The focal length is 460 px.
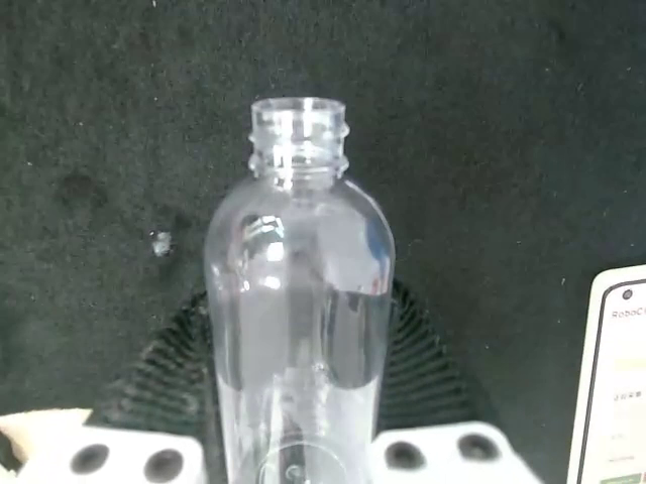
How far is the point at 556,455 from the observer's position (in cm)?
23.8

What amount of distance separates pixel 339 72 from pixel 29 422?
20.0cm

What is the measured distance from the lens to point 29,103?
163 millimetres

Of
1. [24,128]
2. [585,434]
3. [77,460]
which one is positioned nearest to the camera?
[77,460]

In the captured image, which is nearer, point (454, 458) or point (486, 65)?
point (454, 458)

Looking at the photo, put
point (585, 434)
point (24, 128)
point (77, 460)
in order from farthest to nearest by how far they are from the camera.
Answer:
point (585, 434) → point (24, 128) → point (77, 460)

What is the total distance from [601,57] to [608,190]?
54mm

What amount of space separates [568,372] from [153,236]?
0.663 ft

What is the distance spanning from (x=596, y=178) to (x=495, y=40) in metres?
0.074

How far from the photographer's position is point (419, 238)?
19.4 cm

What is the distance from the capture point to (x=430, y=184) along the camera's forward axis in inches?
7.38

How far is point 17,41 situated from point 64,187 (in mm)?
51

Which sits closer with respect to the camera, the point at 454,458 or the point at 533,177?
the point at 454,458

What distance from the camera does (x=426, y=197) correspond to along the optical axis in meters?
0.189

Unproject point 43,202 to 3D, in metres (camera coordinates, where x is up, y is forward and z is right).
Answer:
(0.013, 0.174, -0.103)

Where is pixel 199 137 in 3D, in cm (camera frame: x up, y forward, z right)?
(3.8, 17.3, -4.4)

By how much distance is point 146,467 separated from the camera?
0.074 metres

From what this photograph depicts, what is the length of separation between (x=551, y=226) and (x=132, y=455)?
18.4cm

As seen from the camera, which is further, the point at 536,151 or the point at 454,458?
the point at 536,151

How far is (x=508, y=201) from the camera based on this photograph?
0.193 m

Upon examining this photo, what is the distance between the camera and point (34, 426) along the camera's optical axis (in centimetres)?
20.3

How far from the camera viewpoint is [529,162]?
189 millimetres

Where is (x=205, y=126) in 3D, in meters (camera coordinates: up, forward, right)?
(0.042, 0.172, -0.042)
